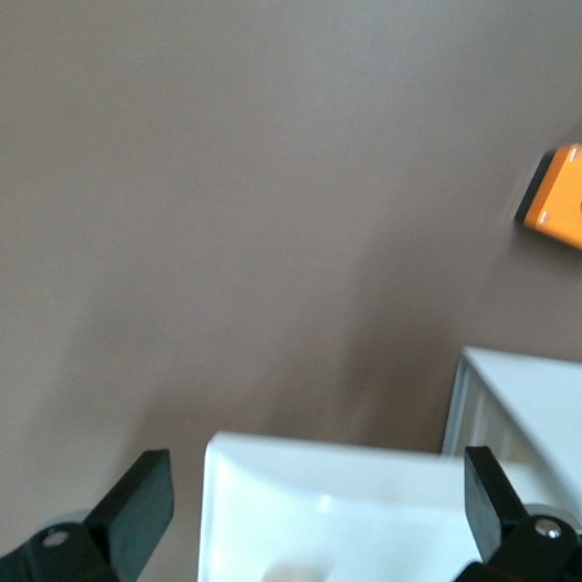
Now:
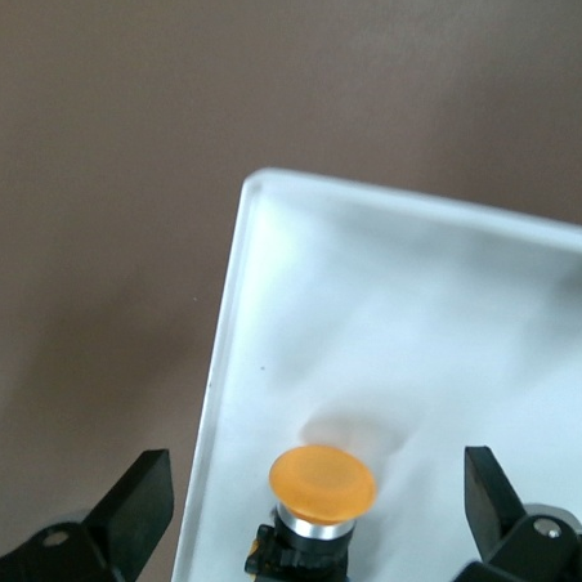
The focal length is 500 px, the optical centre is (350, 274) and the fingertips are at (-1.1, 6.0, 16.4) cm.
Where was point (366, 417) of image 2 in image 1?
[300, 567]
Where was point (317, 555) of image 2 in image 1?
out of view
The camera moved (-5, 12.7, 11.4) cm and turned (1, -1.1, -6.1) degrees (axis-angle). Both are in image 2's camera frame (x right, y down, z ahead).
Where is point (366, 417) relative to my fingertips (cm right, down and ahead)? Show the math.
Same point in image 1: (300, 567)
Lens distortion: small
With the camera's turn undone = (300, 567) rotated by (-1, 1.1, 6.1) degrees = (278, 572)
Shift in y = 572 - 417 = 155 px
Pixels from centre = 572 - 274 = 298 px
Depth = (focal length · move down - pixels from centre · move ahead) / shift = (500 · 12.7 - 298 · 11.4) / 155 = (6350 - 3397.2) / 155 = 2952.8 / 155 = 19.1 cm
Right of the camera = (x - centre x) · depth / focal length = (366 - 350) · 19.1 / 500 = 0.6 cm
Down from the camera = (y - centre y) · depth / focal length = (417 - 274) · 19.1 / 500 = 5.5 cm
From the fingertips = (right, down, depth) - fingertips = (0.6, 5.5, 19.1) - (-1.1, 6.0, 16.4) = (1.7, -0.5, 2.7) cm
Is that point where the fingertips would close? no
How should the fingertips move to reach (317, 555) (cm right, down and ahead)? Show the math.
Same point in image 1: out of view, so can't triangulate
Estimated depth ≈ 17.1 cm
Right of the camera = (x - centre x) · depth / focal length = (317 - 350) · 17.1 / 500 = -1.1 cm
Down from the camera = (y - centre y) · depth / focal length = (555 - 274) · 17.1 / 500 = 9.6 cm
From the fingertips = (right, down, depth) - fingertips = (-1.1, 9.6, 17.1) - (-1.1, 6.0, 16.4) = (0.0, 3.6, 0.7) cm
Is that point where the fingertips would close? no
